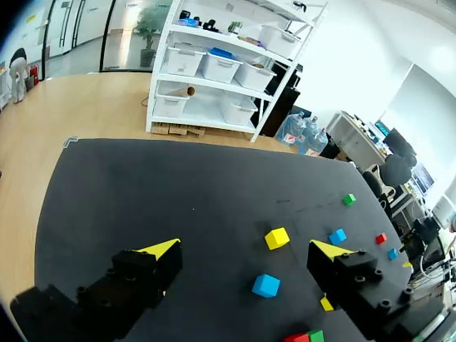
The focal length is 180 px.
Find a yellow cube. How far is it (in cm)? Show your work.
Position in the image: (278, 237)
Edges: (266, 242), (287, 233)
Span in the image = √((287 - 266)² + (242 - 233)²) = 23 px
True span ≈ 4.2 cm
Distance = focal length · true span / span in the image = 180 · 4.2 / 23 = 32.9 cm
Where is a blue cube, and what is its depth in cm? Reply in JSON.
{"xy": [266, 285], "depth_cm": 23.1}
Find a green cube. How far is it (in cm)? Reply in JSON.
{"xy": [349, 199], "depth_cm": 51.7}
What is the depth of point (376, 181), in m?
1.391
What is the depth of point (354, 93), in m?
2.162
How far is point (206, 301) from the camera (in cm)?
20.7
